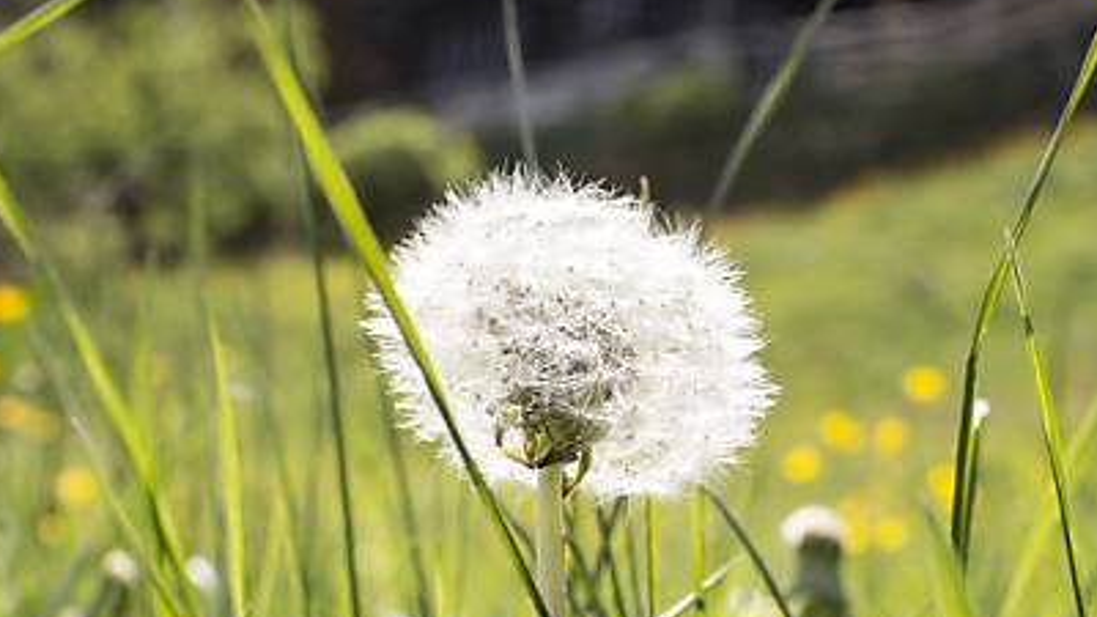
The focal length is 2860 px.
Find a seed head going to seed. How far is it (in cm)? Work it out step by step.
Location: (571, 338)
Opposite edges: (393, 267), (766, 409)
Size in the image = sqrt((766 - 393)^2 + (409 - 267)^2) = 399 px
Real size: about 4.8 cm
Distance from the camera = focal length * real size / size in the image = 2860 * 4.8 / 399 = 34.4 cm
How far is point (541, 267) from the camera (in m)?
0.343
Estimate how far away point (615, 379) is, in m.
0.342
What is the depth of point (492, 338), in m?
0.342
